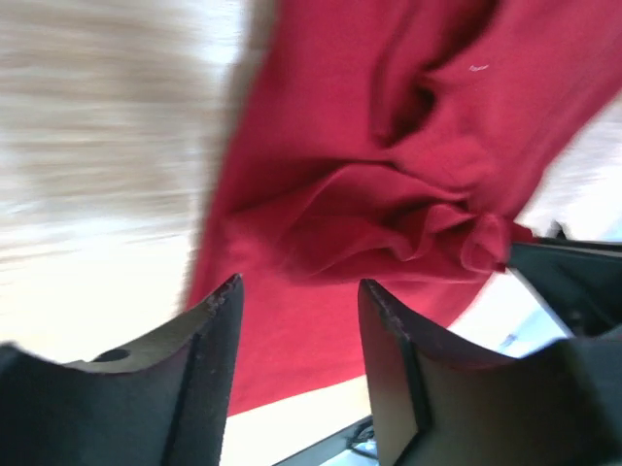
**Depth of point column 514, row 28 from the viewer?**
~16.9 centimetres

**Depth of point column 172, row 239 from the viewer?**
~15.5 centimetres

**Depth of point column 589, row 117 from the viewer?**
~26.1 centimetres

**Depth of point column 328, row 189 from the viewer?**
~17.0 centimetres

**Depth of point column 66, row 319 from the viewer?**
~15.5 centimetres

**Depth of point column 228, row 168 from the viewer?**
~14.5 centimetres

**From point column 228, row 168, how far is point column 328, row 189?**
~4.7 centimetres

